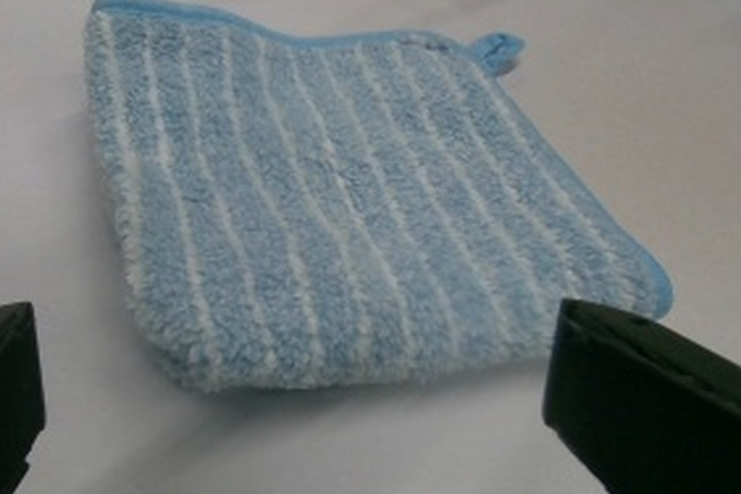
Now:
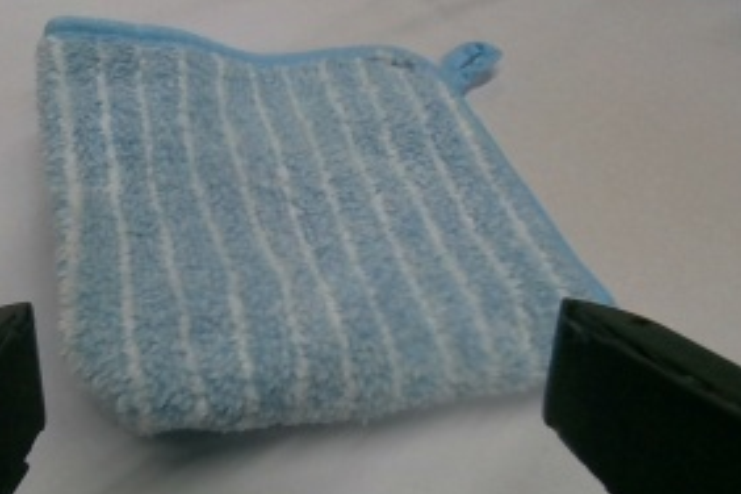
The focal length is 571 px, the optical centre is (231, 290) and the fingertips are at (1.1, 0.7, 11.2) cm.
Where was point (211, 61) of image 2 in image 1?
[253, 41]
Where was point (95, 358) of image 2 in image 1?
[166, 310]
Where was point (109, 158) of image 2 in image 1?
[158, 130]
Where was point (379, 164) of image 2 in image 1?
[420, 139]
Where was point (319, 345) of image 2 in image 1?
[379, 303]
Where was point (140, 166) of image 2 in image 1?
[189, 138]
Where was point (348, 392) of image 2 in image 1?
[408, 350]
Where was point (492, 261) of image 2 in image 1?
[539, 227]
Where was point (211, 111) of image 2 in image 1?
[255, 88]
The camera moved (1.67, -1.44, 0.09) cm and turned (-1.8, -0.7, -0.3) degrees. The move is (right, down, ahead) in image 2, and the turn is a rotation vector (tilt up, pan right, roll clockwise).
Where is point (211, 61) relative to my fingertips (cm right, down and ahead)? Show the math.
In image 1: (253, 41)
Lens distortion: small
Corrected for the turn = (253, 41) rotated by (1.8, 0.7, 0.3) degrees = (262, 19)
Parallax in x = 262 - 211 = 51 px
Pixels from centre = 262 - 231 = 31 px
Depth = (focal length * move right - pixels from centre * move ahead) / parallax = (571 * 1.67 - 31 * 0.09) / 51 = (953.57 - 2.79) / 51 = 950.78 / 51 = 18.6 cm
Right of the camera = (x - centre x) * depth / focal length = (211 - 231) * 18.6 / 571 = -0.7 cm
Down from the camera = (y - centre y) * depth / focal length = (61 - 290) * 18.6 / 571 = -7.5 cm
From the fingertips = (right, down, depth) - fingertips = (-0.7, -7.5, 18.6) - (1.1, 0.7, 11.2) = (-1.8, -8.2, 7.4) cm
Between the fingers? no
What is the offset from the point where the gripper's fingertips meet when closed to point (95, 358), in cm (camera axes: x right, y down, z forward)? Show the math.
In image 1: (166, 310)
Lens distortion: small
Corrected for the turn = (166, 310) rotated by (1.8, 0.7, 0.3) degrees = (173, 292)
Parallax in x = 173 - 95 = 78 px
Pixels from centre = 173 - 231 = -58 px
Depth = (focal length * move right - pixels from centre * move ahead) / parallax = (571 * 1.67 - (-58) * 0.09) / 78 = (953.57 - (-5.22)) / 78 = 958.79 / 78 = 12.3 cm
Right of the camera = (x - centre x) * depth / focal length = (95 - 231) * 12.3 / 571 = -2.9 cm
Down from the camera = (y - centre y) * depth / focal length = (358 - 290) * 12.3 / 571 = 1.5 cm
From the fingertips = (right, down, depth) - fingertips = (-2.9, 1.5, 12.3) - (1.1, 0.7, 11.2) = (-4.0, 0.8, 1.1) cm
Between the fingers? maybe
